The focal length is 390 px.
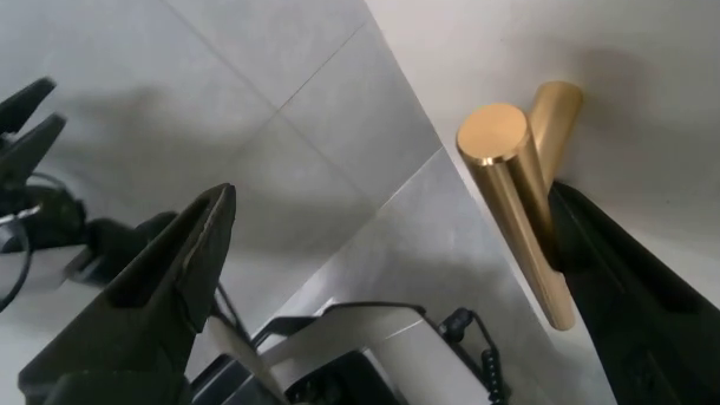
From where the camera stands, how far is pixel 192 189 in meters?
0.616

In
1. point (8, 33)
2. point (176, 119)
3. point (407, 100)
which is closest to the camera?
point (8, 33)

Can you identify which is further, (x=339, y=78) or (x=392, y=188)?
(x=392, y=188)

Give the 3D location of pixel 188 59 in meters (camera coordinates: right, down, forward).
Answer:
(-0.217, -0.181, 0.488)

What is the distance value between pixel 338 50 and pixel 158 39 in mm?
237

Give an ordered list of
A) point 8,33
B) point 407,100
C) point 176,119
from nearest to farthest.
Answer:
point 8,33
point 176,119
point 407,100

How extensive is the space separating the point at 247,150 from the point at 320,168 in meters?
0.142

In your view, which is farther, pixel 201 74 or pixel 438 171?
pixel 438 171

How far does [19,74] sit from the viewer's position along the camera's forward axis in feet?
1.387

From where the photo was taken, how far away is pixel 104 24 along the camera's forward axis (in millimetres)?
428

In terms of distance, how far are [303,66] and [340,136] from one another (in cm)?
14.8

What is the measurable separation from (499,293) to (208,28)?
0.633 m

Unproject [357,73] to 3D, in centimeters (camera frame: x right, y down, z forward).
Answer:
(-0.5, -20.2, 61.0)

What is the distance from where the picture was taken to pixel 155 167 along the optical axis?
1.848ft

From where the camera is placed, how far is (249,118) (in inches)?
22.78

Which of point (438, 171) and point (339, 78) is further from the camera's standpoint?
point (438, 171)

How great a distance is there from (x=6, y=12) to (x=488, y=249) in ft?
2.523

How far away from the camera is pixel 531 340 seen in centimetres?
65.5

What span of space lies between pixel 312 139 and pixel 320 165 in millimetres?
61

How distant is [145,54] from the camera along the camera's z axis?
0.464 metres

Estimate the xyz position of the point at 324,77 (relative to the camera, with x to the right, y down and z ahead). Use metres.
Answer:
(-0.055, -0.190, 0.590)

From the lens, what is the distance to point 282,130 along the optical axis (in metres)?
0.618

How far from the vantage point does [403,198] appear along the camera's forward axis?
0.872 metres
